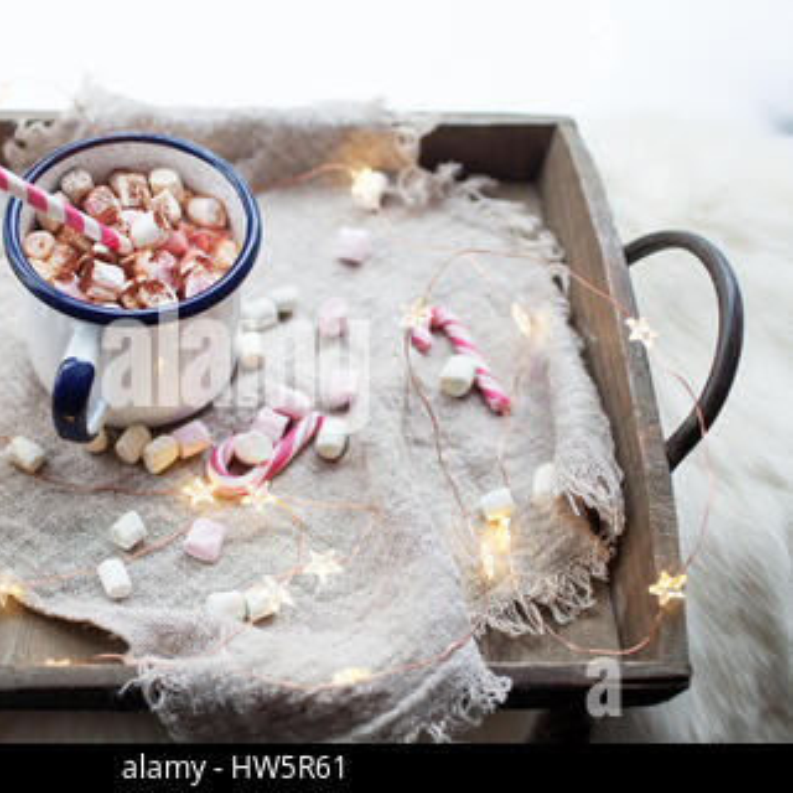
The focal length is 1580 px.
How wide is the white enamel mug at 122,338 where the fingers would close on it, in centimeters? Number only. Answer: 8.1
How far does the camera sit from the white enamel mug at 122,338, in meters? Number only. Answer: 0.550
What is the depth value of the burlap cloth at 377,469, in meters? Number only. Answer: 0.602
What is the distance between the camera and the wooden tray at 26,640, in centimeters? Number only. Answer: 57.4
